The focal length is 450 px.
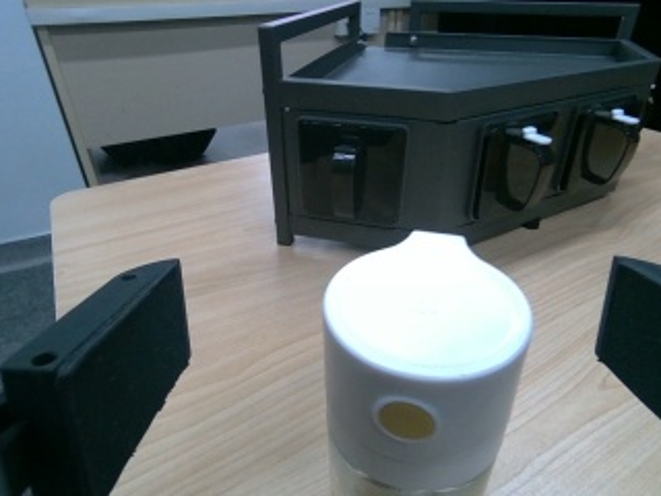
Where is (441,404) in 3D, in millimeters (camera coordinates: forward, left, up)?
(127, -31, -44)

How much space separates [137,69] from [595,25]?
142.1 cm

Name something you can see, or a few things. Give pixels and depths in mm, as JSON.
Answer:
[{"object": "spouted jar", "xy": [428, 350], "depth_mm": 129}]

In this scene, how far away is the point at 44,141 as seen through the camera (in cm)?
153.3

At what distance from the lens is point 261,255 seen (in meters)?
0.44

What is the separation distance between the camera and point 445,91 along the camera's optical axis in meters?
0.34

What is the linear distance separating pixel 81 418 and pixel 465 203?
0.38m

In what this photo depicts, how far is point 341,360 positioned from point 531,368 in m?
0.22

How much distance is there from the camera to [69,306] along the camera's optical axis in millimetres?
371

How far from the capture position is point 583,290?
14.78 inches

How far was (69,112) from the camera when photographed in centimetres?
151.2

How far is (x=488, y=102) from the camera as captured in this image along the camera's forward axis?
361 mm

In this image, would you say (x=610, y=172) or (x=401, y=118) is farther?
(x=610, y=172)

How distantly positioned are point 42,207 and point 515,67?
1669 millimetres

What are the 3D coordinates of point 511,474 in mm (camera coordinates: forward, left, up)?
(237, -97, -122)

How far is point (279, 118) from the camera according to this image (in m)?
0.37

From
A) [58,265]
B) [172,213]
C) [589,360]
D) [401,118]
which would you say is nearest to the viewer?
[589,360]

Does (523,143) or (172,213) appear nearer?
(523,143)
